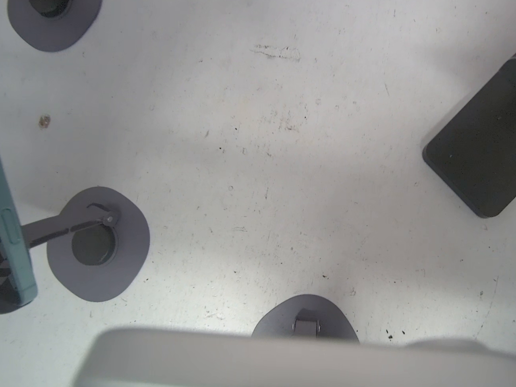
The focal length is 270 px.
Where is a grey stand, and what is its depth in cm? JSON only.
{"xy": [52, 6], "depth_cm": 23.6}
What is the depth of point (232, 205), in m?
0.222
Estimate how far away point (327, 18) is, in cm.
22.9
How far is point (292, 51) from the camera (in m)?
0.229
